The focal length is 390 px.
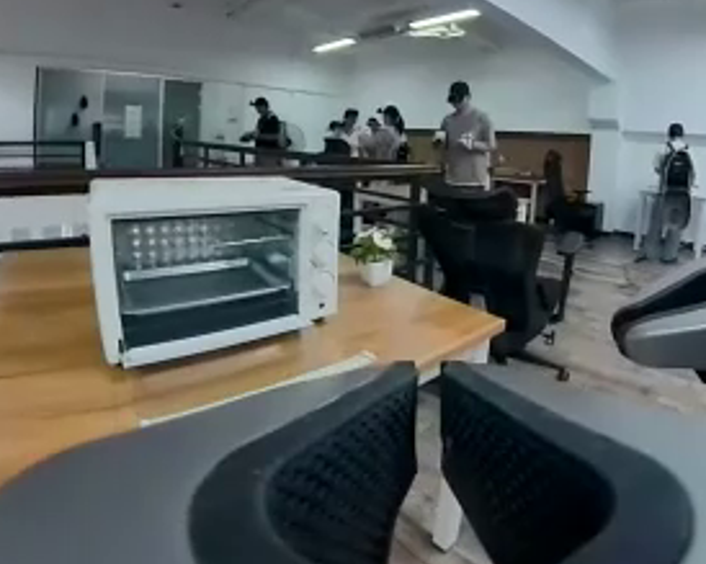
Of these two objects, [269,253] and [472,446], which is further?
[269,253]

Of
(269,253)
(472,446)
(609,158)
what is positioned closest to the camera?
(472,446)

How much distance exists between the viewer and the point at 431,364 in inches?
28.43

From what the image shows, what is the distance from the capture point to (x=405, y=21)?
180.62 inches

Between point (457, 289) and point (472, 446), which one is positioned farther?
point (457, 289)

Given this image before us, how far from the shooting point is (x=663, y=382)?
169.9 cm

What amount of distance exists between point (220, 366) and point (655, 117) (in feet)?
16.926

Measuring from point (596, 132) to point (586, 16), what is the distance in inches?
63.73

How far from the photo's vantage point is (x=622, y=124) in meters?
3.827

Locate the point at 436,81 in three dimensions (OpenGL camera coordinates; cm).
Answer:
(120.3, 298.5, -519.7)

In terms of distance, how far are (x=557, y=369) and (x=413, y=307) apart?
1379mm

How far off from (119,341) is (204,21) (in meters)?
6.300

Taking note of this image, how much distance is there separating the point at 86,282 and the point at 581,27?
172.03 inches

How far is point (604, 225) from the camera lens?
14.370 ft

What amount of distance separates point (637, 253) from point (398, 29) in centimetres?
439.4

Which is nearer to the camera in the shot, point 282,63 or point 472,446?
point 472,446

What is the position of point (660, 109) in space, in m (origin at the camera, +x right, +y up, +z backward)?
(3.666, 1.896, -3.424)

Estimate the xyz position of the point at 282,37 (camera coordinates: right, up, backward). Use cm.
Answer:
(-128.5, 382.4, -547.7)

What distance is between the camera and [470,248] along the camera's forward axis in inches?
55.13

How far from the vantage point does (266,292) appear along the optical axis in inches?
30.65

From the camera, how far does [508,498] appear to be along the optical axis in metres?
0.082

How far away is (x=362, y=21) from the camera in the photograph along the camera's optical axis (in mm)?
4949

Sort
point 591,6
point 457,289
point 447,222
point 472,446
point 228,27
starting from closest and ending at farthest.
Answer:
point 472,446 < point 447,222 < point 457,289 < point 591,6 < point 228,27
